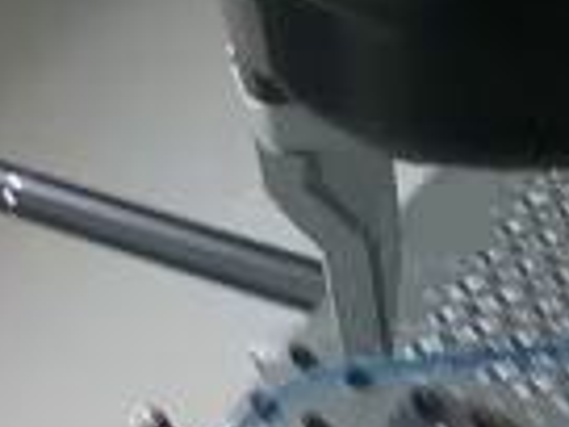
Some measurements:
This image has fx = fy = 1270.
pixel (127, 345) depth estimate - 166cm
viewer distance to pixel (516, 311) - 56cm
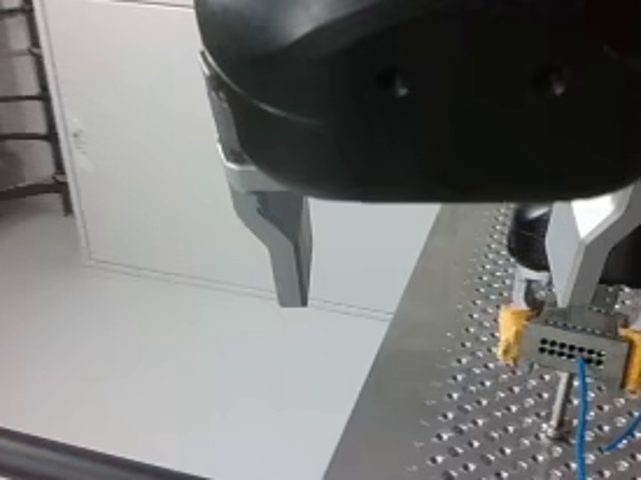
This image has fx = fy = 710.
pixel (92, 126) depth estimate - 169cm
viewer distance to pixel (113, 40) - 156cm
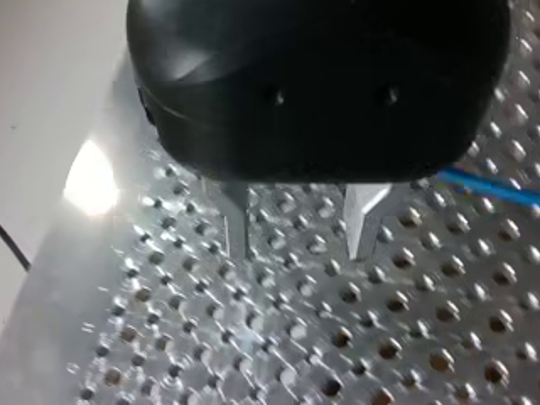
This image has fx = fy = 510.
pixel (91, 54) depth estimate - 35cm
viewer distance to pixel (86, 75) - 35cm
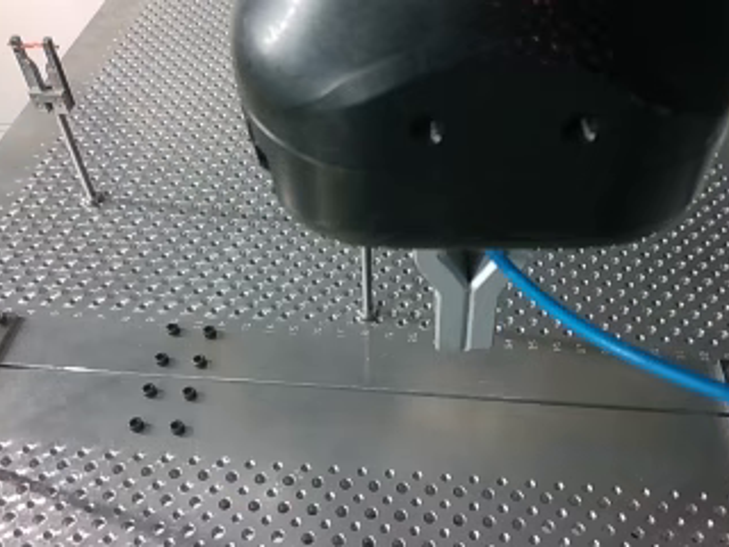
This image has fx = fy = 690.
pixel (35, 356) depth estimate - 57cm
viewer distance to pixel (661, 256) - 63cm
